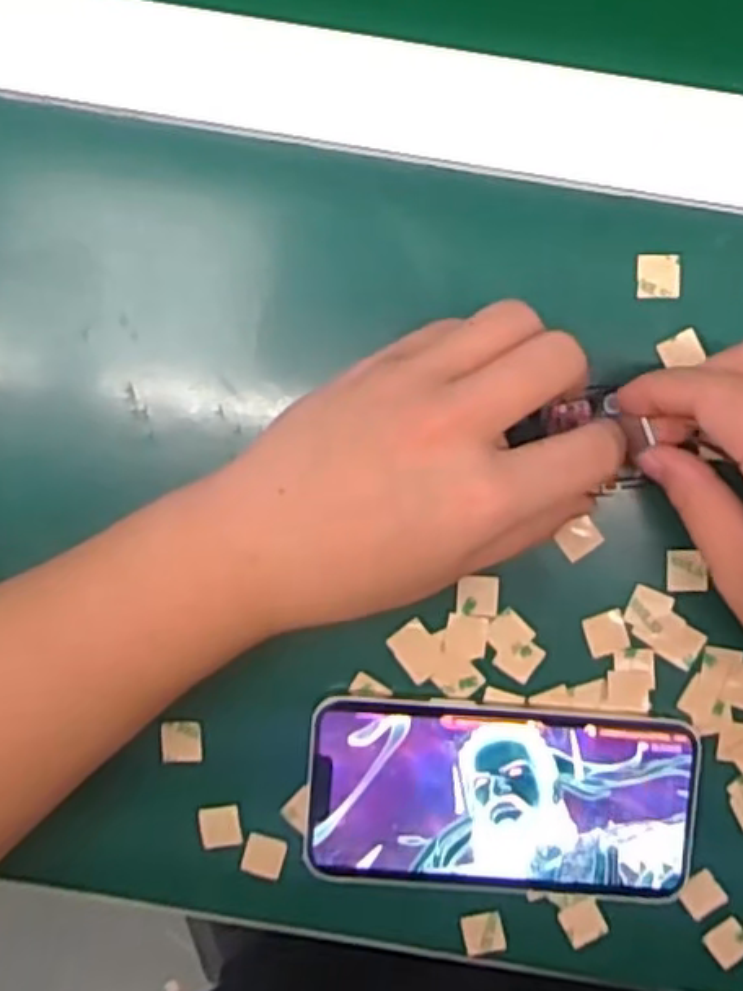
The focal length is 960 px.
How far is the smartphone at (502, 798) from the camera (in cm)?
36.5
